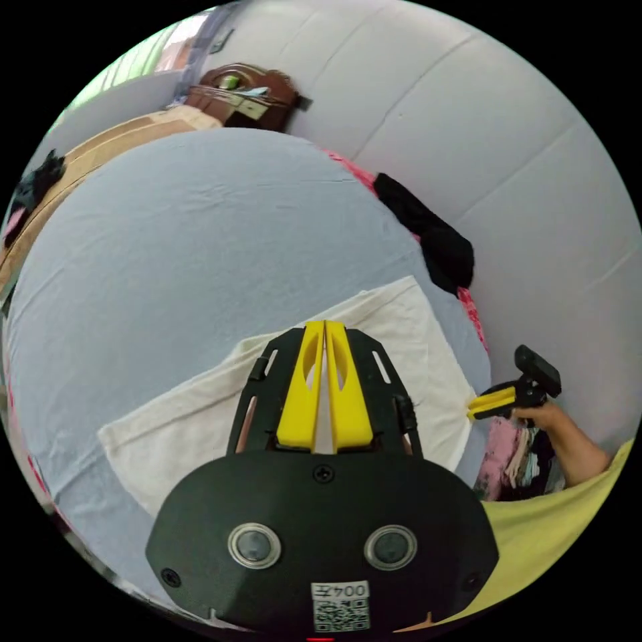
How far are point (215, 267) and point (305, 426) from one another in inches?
9.38

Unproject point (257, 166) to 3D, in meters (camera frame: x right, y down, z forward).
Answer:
(-0.169, -0.402, 0.349)

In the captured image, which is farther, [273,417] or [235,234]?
[235,234]

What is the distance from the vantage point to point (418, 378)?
27.4 centimetres

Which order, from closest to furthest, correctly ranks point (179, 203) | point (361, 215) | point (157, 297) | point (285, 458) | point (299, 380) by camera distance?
point (285, 458)
point (299, 380)
point (157, 297)
point (179, 203)
point (361, 215)

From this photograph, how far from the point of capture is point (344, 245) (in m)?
0.327

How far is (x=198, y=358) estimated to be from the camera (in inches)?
6.79

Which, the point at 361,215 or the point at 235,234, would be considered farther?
the point at 361,215

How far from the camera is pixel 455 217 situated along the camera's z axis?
66.0 cm

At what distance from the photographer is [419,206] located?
1.615 ft

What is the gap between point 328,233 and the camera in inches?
12.74

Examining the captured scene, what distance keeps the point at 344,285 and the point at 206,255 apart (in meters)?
0.209

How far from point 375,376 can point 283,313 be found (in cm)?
16.8

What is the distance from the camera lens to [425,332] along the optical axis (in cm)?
32.0

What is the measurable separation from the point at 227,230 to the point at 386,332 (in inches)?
11.57

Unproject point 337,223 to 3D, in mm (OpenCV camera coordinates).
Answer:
(25, -212, 349)

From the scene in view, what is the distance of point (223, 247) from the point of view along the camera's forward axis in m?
0.234

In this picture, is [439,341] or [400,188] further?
[400,188]

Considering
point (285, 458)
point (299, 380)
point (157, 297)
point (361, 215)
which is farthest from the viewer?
point (361, 215)

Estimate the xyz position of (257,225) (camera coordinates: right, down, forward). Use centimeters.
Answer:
(-11.1, -16.7, 27.1)

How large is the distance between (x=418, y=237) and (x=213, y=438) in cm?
66.1

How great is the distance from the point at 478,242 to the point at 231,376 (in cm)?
102.6

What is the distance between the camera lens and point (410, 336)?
0.976 feet
